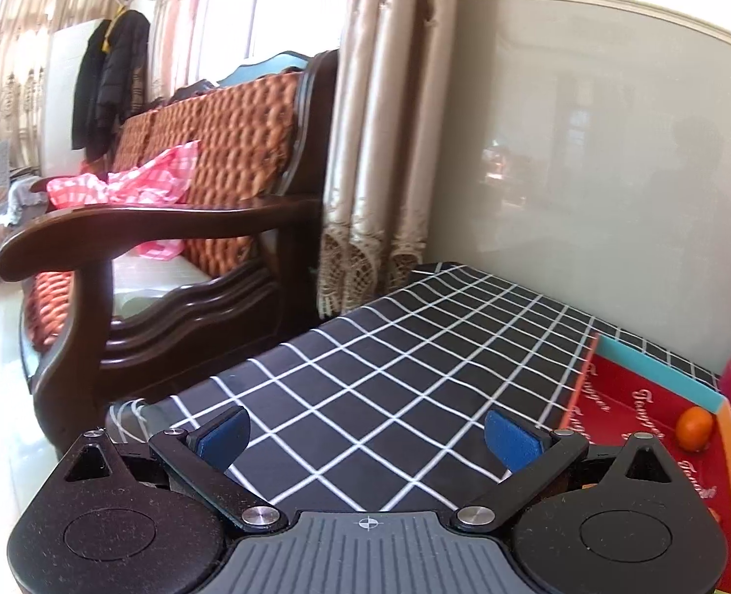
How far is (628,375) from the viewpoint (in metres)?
0.274

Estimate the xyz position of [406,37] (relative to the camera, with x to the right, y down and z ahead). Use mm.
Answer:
(62, -405, 464)

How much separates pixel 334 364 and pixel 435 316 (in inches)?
6.01

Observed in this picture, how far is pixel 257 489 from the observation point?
18.1 cm

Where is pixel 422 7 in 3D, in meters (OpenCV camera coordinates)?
(0.091, -0.474, 0.455)

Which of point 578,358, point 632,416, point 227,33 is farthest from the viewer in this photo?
point 227,33

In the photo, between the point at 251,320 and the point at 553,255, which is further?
the point at 251,320

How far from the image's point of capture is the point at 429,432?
24.1 cm

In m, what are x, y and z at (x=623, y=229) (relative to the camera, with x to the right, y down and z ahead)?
(0.385, -0.109, 0.445)

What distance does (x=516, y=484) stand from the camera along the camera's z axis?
0.218 feet

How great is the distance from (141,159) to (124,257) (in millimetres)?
787

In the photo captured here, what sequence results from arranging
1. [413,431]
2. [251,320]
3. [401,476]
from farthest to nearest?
[251,320] → [413,431] → [401,476]

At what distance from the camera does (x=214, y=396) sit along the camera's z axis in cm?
24.7

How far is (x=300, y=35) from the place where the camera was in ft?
2.893

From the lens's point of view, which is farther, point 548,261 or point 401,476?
point 548,261

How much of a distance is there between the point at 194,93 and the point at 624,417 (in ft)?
4.475

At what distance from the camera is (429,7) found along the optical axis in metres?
0.454

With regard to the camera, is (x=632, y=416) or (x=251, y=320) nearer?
(x=632, y=416)

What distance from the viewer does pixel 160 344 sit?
0.526 m

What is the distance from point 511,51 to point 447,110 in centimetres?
16.5

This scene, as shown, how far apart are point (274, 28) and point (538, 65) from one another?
3.011ft

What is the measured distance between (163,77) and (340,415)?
1.763 meters

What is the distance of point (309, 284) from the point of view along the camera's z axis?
2.355 ft
